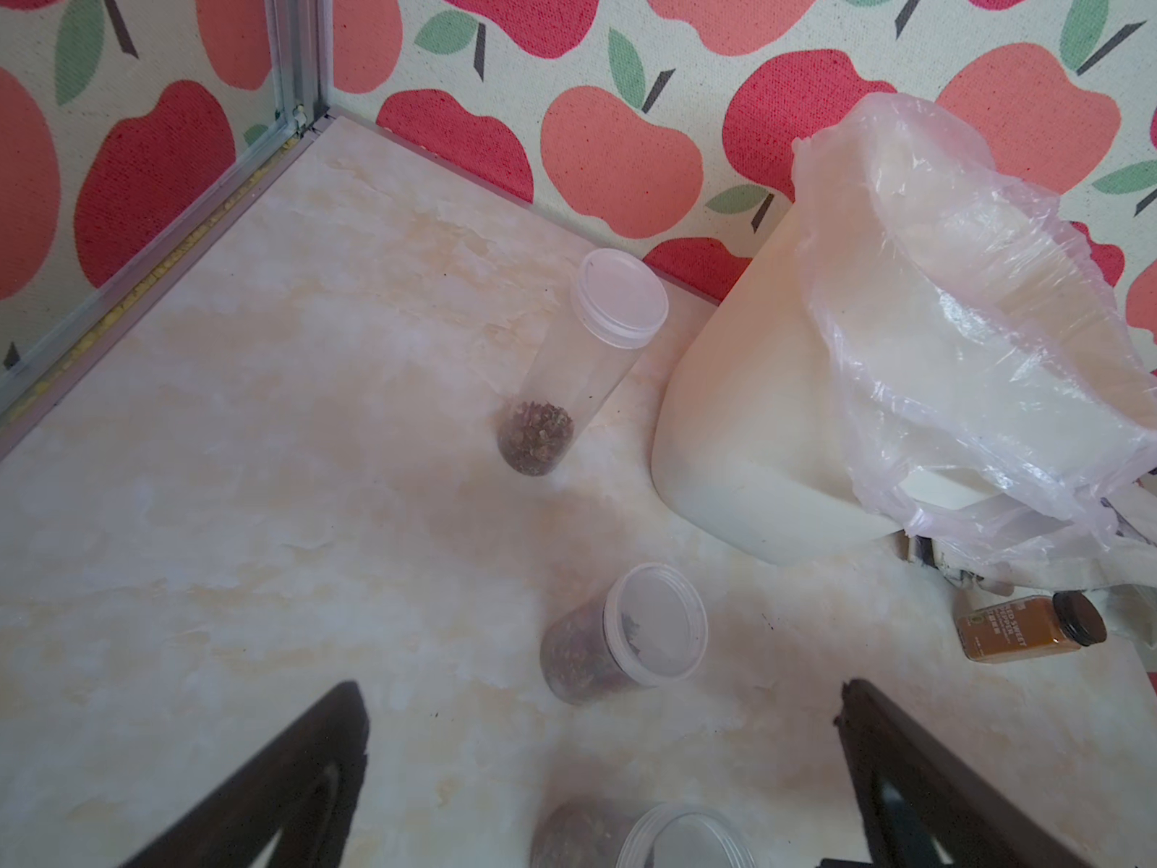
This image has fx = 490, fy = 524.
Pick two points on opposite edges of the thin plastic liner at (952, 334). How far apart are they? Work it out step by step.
Real span: about 26.1 cm
Edge pixels: (838, 124), (1071, 553)
Span in pixels = sqrt((1071 - 838)^2 + (553 - 124)^2) = 488 px
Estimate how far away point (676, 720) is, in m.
0.342
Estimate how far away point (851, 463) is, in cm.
25.8
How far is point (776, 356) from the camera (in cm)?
28.9
